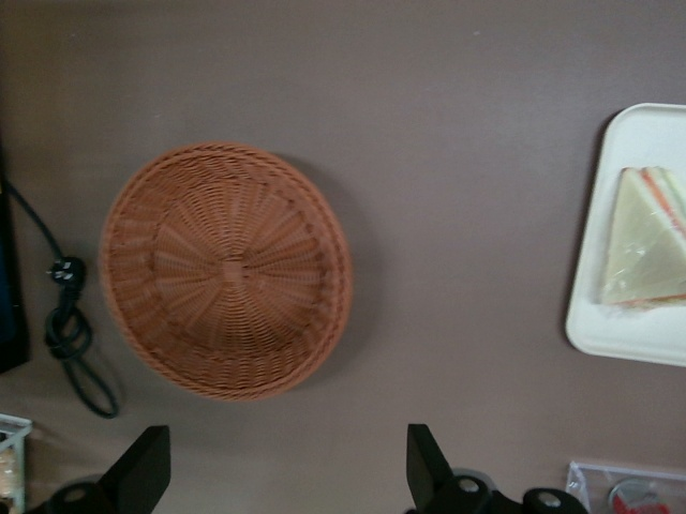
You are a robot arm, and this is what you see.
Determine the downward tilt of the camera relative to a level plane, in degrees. 78 degrees.
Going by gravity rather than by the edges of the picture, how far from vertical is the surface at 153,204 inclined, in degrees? 34 degrees.
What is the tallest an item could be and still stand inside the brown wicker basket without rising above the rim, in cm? 4.5 centimetres.
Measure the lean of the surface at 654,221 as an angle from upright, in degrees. 85 degrees.
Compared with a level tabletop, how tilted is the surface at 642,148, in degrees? 1 degree.
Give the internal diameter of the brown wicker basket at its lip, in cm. 26.8 centimetres.
